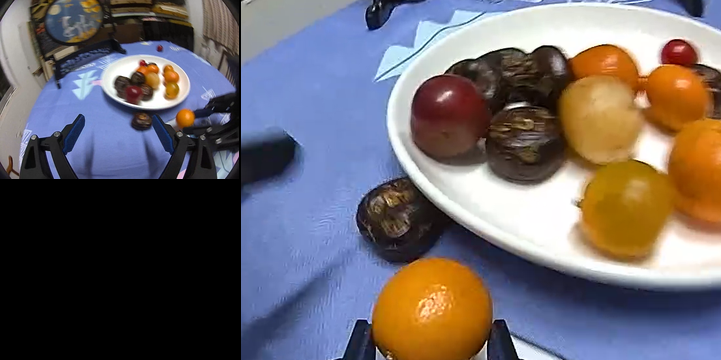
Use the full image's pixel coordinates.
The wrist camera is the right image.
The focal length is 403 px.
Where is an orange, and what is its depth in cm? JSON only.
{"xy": [432, 315], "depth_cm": 10.7}
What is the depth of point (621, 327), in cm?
13.7
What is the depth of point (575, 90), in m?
0.170
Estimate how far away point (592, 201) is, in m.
0.137
